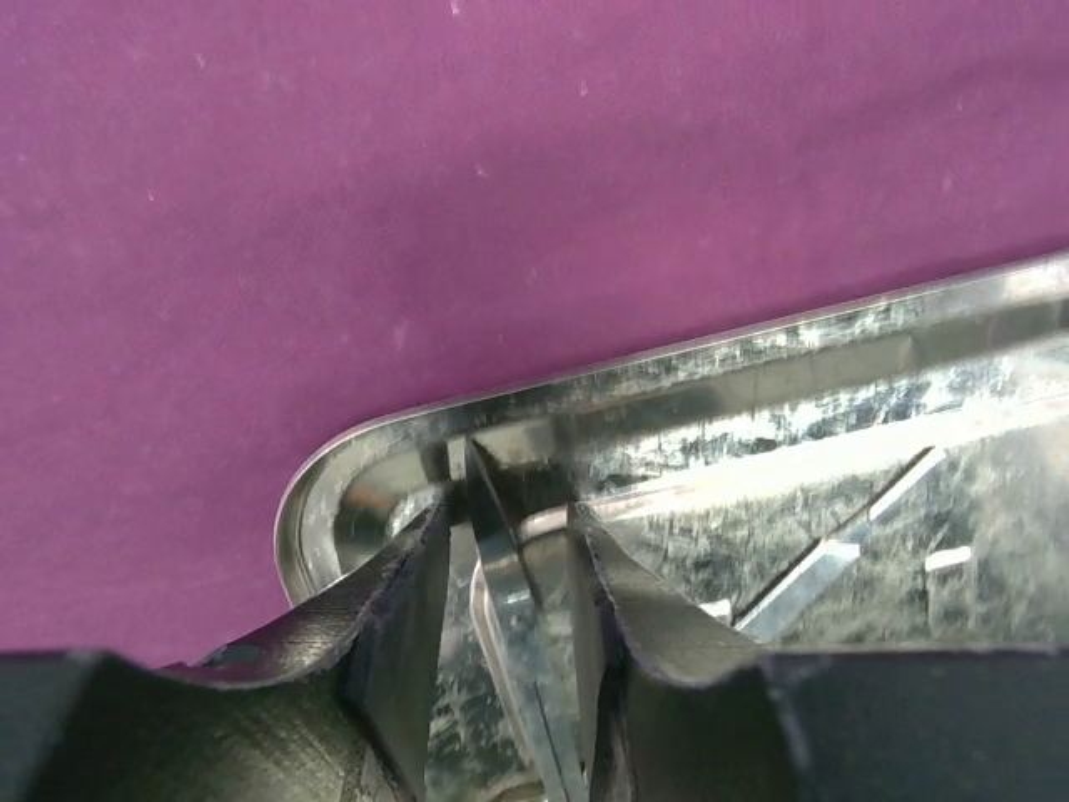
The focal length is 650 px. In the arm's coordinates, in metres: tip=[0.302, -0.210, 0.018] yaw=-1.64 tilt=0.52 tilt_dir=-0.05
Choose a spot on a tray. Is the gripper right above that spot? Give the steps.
Tray: pixel (334, 483)
Where the gripper would land: (509, 513)
Error right in the image ~ -0.038 m
Error up in the image ~ 0.008 m
Image right, in the arm's axes = (cos(yaw), sin(yaw)) = (cos(-1.64), sin(-1.64)) = (-0.069, -0.998)
Image up, in the arm's axes = (-sin(yaw), cos(yaw)) = (0.998, -0.069)
Move = error right * image right + error up * image up = -0.038 * (-0.069, -0.998) + 0.008 * (0.998, -0.069) = (0.011, 0.037) m
New position = tip + move = (0.302, -0.210) + (0.011, 0.037) = (0.313, -0.173) m
Length of the move = sqrt(0.011**2 + 0.037**2) = 0.039 m
Lined up (within 0.02 m)? 0.039 >= 0.02, so no
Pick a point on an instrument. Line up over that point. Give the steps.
Instrument: pixel (521, 654)
Where the gripper would land: (509, 513)
Error right in the image ~ 0.003 m
Error up in the image ~ -0.038 m
Image right, in the arm's axes = (cos(yaw), sin(yaw)) = (cos(-1.64), sin(-1.64)) = (-0.069, -0.998)
Image up, in the arm's axes = (-sin(yaw), cos(yaw)) = (0.998, -0.069)
Move = error right * image right + error up * image up = 0.003 * (-0.069, -0.998) + (-0.038) * (0.998, -0.069) = (-0.038, 0.000) m
New position = tip + move = (0.302, -0.210) + (-0.038, 0.000) = (0.264, -0.210) m
Length of the move = sqrt((-0.038)**2 + 0.000**2) = 0.038 m
Lined up to begin with (within 0.02 m)? 0.038 >= 0.02, so no
